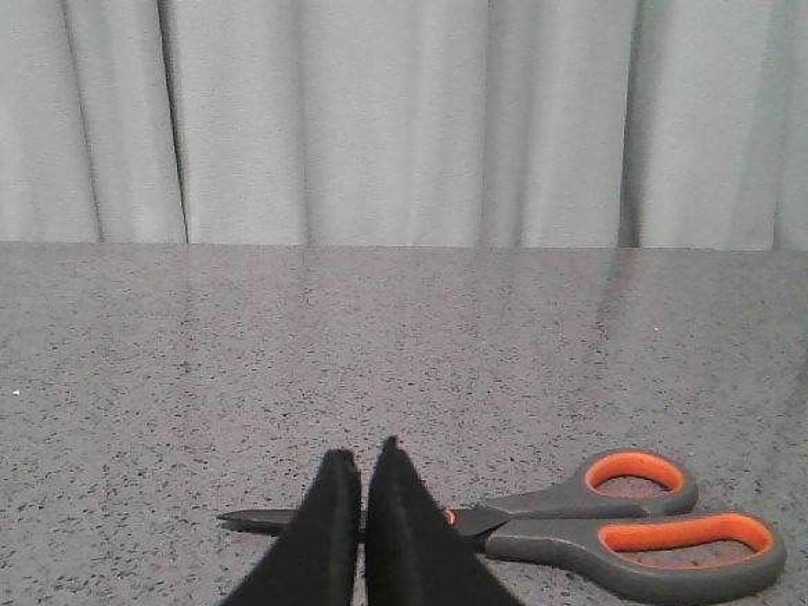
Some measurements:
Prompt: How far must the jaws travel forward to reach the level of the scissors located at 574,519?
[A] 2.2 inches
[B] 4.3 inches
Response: [B]

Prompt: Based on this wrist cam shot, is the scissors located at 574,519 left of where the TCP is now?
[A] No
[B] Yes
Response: [A]

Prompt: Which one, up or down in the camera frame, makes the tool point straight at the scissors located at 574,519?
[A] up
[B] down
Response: [B]

